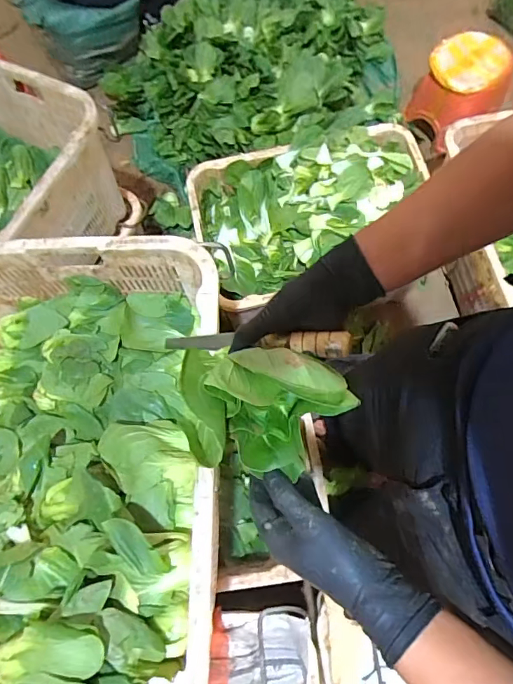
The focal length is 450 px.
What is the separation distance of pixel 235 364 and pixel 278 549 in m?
0.147

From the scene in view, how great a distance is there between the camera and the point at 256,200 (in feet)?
4.730

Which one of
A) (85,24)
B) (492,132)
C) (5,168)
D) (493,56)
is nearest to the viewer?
(492,132)

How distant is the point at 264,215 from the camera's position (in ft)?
4.564

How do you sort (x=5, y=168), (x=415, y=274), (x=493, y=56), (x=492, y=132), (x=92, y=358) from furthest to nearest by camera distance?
(x=493, y=56) > (x=5, y=168) > (x=92, y=358) > (x=415, y=274) > (x=492, y=132)

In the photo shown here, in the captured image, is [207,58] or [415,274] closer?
[415,274]

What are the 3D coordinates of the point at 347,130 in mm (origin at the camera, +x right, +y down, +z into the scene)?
(283, -658, 1390)

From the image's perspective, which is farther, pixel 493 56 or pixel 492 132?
pixel 493 56

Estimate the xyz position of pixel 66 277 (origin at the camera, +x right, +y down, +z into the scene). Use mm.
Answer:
(-334, -112, 782)

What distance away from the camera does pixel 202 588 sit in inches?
20.91

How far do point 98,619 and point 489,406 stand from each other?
0.524 metres

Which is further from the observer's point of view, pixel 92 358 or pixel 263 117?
pixel 263 117

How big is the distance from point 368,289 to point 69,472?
1.930 ft

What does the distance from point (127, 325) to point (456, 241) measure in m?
0.596

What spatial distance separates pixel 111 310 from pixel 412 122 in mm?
1599

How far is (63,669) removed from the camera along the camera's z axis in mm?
523

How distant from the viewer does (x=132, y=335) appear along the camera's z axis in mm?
802

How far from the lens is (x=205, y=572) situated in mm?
535

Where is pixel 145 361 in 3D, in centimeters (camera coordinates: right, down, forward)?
(-19.4, 3.4, 77.8)

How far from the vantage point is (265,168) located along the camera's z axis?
55.67 inches

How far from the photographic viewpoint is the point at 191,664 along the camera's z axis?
512 millimetres

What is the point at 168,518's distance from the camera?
25.01 inches

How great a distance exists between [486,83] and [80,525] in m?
1.889
